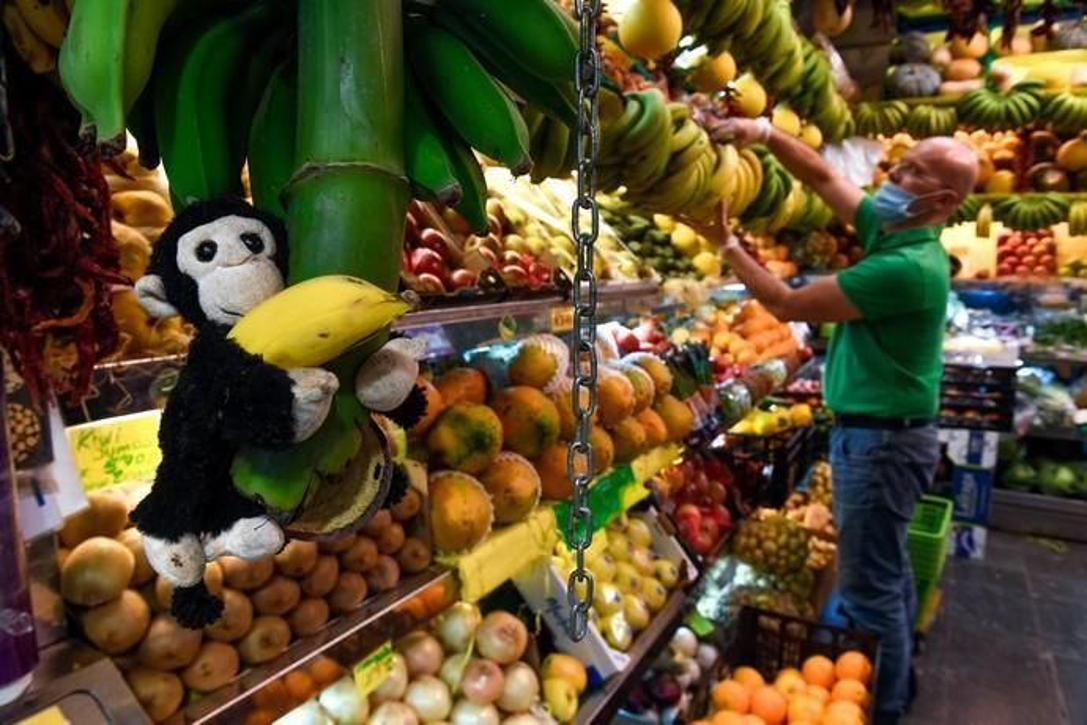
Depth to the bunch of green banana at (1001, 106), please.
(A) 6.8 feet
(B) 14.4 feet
B
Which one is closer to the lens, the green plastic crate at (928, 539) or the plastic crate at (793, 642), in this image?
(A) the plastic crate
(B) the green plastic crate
A
